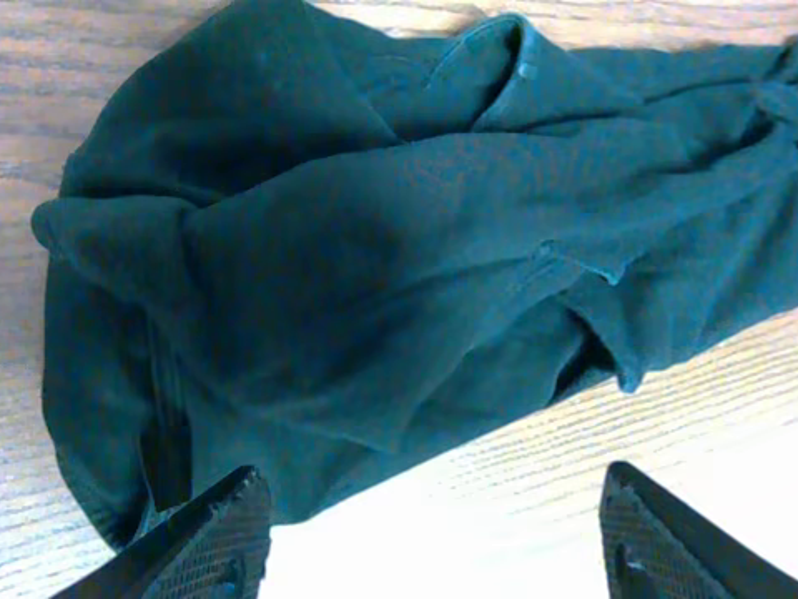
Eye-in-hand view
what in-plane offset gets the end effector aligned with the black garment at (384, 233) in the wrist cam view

Left: 12mm, then up: 17mm

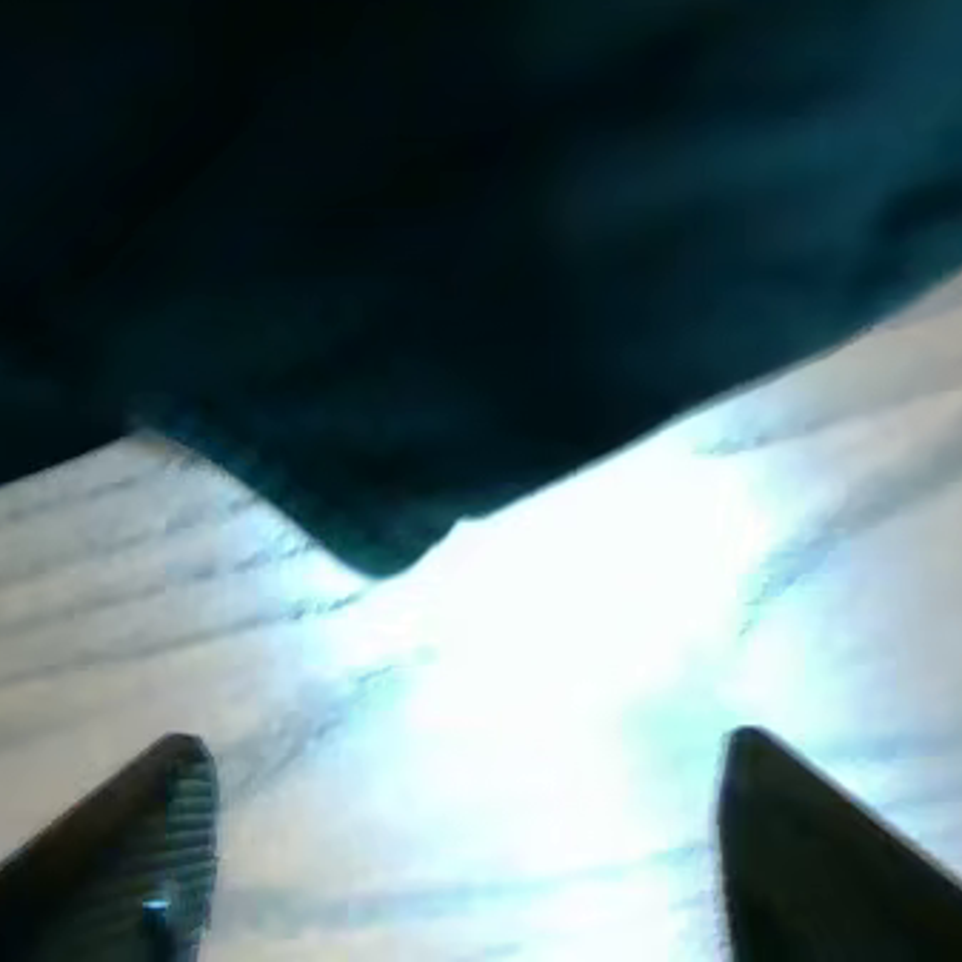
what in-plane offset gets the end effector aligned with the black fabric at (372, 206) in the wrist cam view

Left: 8mm, then up: 50mm

